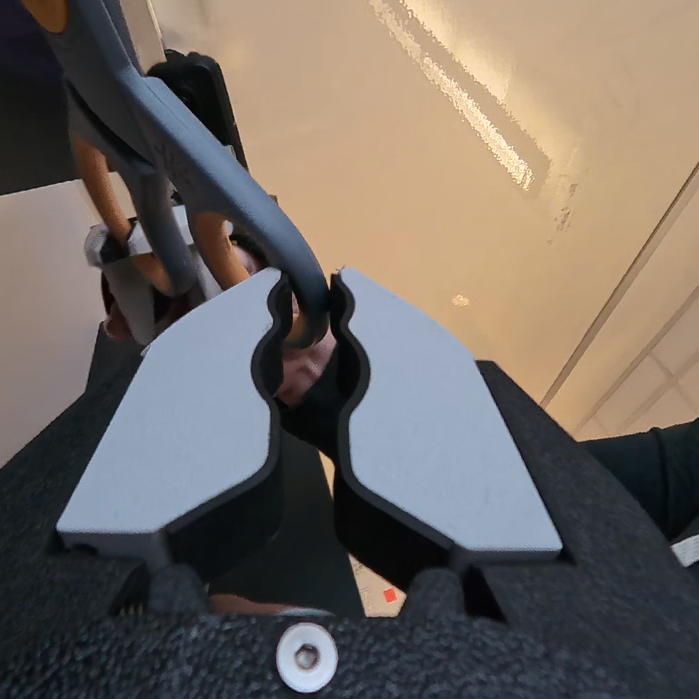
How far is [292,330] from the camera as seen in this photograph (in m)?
0.132

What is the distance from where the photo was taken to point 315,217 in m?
0.982

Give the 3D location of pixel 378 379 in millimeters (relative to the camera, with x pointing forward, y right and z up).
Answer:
(91, 5, -5)

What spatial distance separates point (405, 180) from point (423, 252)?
233 mm

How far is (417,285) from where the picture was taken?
1.272 metres

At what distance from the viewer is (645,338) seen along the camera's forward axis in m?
2.035

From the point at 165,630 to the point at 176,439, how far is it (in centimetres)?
3.0

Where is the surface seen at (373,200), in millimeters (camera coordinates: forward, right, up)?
(993, 44, 307)

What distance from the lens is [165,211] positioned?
154 millimetres

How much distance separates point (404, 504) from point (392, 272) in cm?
115.2

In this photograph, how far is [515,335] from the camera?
1.672 meters

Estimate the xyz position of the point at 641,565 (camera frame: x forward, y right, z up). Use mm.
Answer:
(67, 36, -26)

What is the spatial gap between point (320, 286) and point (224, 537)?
0.073m

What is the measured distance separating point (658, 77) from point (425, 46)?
1.696 feet

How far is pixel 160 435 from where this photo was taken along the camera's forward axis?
0.076 m

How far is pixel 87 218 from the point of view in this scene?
77.2cm

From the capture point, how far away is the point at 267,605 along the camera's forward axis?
39.1 cm
